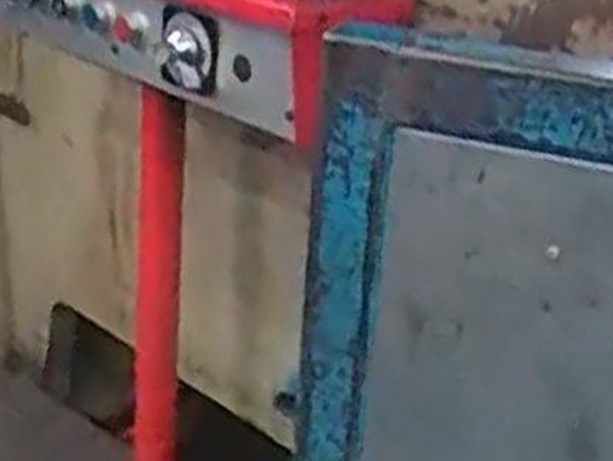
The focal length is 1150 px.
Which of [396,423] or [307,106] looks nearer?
[396,423]

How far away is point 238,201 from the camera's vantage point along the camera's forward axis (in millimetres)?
1379

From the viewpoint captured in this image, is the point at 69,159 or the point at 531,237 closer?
the point at 531,237

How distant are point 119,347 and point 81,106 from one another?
0.36 meters

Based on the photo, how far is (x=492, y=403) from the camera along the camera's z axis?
1.994 feet

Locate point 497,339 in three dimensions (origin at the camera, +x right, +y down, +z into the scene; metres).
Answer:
(0.098, 0.056, 0.586)

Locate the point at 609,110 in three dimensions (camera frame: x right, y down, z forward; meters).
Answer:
(0.138, -0.054, 0.515)

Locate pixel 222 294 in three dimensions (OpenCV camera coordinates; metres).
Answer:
(-0.106, 0.080, 1.461)

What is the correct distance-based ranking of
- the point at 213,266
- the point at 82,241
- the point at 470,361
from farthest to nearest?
1. the point at 82,241
2. the point at 213,266
3. the point at 470,361

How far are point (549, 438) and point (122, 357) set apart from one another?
1133mm

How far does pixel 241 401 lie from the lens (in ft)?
4.88

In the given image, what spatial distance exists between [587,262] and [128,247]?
1.07 m

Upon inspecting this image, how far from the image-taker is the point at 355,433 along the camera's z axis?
2.108 ft

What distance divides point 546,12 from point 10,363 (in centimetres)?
114.7

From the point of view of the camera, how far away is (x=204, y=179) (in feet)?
4.68

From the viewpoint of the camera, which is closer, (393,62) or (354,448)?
(393,62)

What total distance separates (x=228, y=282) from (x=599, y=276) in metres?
0.94

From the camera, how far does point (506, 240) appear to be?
549 millimetres

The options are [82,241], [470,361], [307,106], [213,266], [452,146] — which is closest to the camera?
[452,146]

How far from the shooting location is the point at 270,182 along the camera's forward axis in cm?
131.6

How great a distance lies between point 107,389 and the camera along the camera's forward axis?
1.70m

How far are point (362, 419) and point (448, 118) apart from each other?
0.19m

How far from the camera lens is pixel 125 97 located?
56.67 inches
